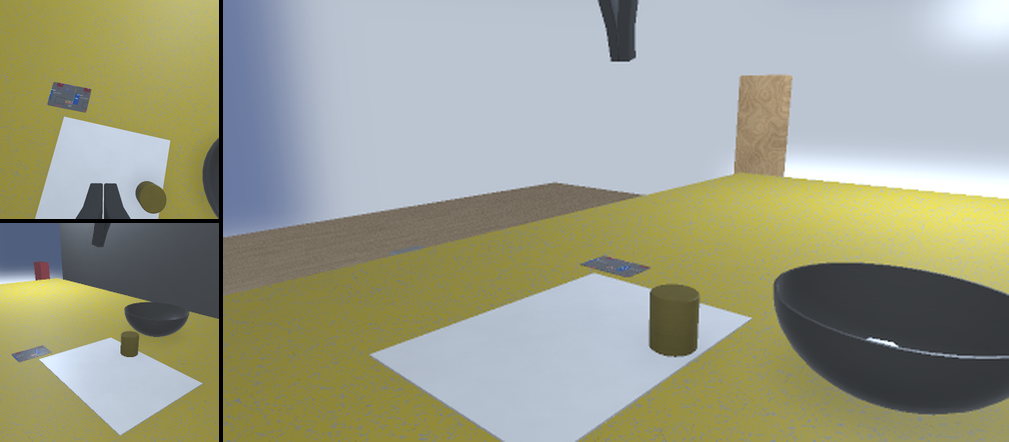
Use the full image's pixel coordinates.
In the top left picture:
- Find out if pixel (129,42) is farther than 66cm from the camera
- no
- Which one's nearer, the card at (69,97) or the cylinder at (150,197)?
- The cylinder is nearer the lens.
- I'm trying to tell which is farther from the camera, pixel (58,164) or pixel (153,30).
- The farther one is pixel (153,30).
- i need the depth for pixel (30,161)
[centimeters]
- Roughly 40.0cm from the viewpoint.
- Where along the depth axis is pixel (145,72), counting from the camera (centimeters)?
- Its depth is about 44.4cm.
